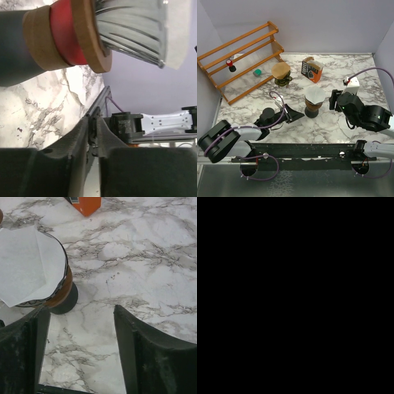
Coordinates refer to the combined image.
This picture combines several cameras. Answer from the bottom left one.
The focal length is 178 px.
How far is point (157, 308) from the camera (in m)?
0.406
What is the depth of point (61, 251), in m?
0.221
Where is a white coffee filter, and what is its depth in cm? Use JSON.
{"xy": [18, 267], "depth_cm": 22.6}
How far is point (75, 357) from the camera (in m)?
0.396
